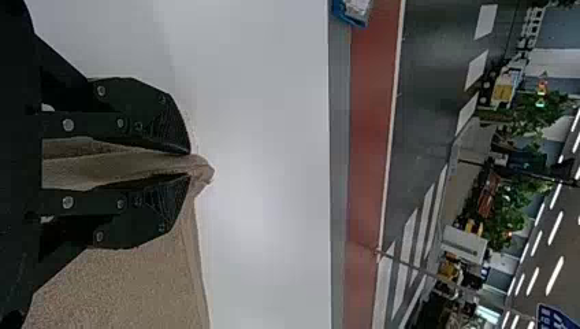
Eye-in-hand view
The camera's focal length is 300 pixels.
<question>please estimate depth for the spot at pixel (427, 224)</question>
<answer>5.598 m</answer>
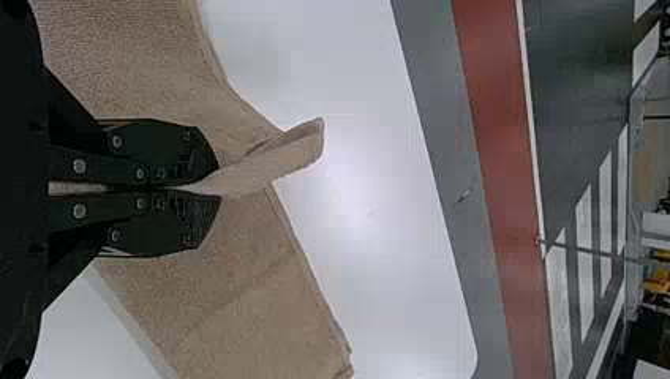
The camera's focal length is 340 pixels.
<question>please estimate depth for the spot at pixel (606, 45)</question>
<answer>3.974 m</answer>
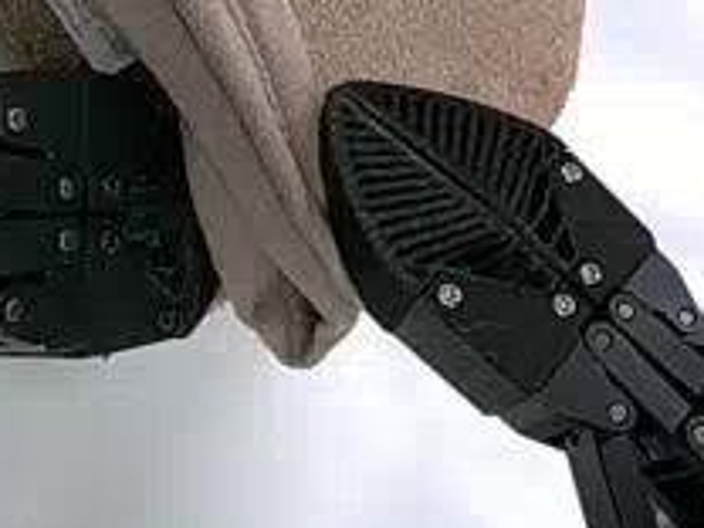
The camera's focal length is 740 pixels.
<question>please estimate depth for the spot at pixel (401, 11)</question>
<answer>0.232 m</answer>
